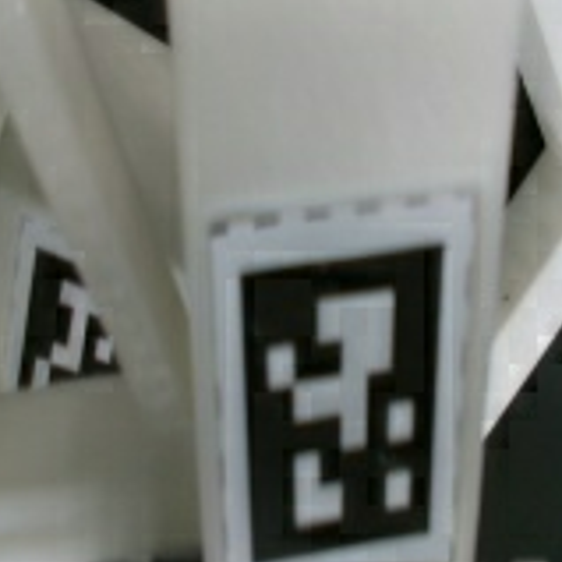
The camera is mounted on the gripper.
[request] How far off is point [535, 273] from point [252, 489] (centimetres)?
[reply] About 18.1 centimeters
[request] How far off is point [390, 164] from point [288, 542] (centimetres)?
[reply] About 3.0 centimeters
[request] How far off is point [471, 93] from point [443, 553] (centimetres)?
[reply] About 3.5 centimeters
